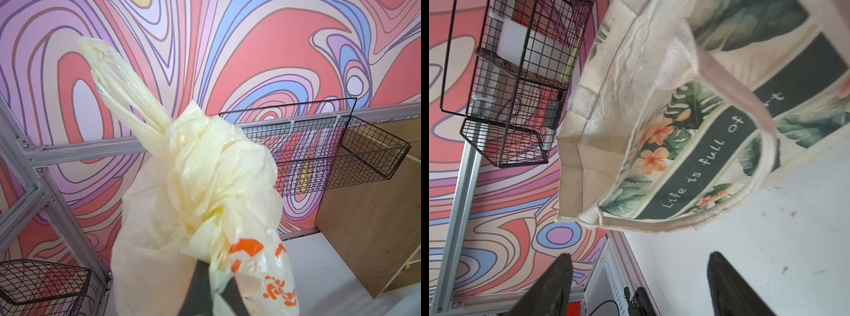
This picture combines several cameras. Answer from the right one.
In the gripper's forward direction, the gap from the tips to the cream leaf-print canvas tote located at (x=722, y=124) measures 137 mm.
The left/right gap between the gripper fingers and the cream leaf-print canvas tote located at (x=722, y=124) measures 90 mm right.
